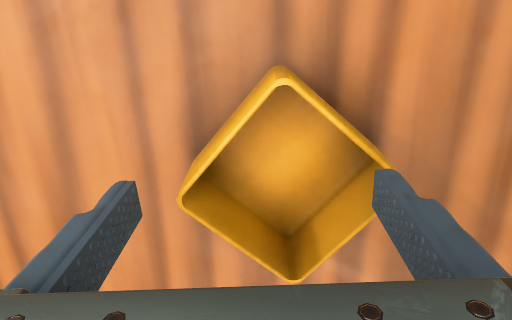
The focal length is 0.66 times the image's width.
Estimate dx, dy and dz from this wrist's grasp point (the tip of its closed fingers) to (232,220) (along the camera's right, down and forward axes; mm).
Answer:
(-14, 21, 44)

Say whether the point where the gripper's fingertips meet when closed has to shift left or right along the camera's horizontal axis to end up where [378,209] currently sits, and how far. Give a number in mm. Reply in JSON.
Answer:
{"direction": "right", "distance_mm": 56}

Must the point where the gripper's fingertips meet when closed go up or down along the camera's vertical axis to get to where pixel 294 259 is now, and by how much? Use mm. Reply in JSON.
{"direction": "down", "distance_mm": 47}

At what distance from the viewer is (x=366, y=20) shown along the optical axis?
19.3 cm

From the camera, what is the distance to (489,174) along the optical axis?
0.228 metres

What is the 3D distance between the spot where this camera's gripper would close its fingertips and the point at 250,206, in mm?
74

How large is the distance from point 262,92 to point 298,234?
11.3 cm

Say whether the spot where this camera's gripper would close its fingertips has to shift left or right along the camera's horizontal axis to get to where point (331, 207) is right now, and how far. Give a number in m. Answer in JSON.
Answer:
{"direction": "right", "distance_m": 0.050}

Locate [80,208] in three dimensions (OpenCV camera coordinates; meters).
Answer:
(-0.125, 0.034, 0.243)

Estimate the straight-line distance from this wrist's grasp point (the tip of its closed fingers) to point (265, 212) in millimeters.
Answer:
78

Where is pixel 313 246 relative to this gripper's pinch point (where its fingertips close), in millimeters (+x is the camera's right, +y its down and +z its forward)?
(36, 37, 48)

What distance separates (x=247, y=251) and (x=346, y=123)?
90 mm

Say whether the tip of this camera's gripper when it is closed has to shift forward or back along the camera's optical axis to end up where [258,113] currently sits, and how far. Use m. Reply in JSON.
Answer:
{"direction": "forward", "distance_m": 0.048}

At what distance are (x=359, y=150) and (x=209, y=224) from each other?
0.106 metres

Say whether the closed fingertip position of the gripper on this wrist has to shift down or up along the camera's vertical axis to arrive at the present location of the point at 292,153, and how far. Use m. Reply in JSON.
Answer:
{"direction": "up", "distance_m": 0.020}

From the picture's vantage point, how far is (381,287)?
72 mm

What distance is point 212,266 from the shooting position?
0.261 metres

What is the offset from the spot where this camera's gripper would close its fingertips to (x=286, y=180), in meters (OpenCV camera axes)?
(0.021, -0.002, 0.065)

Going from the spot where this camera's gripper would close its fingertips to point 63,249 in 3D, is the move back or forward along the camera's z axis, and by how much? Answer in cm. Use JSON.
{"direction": "back", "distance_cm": 5.1}

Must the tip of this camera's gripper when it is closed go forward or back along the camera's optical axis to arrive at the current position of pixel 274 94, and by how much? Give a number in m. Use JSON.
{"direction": "forward", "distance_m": 0.043}
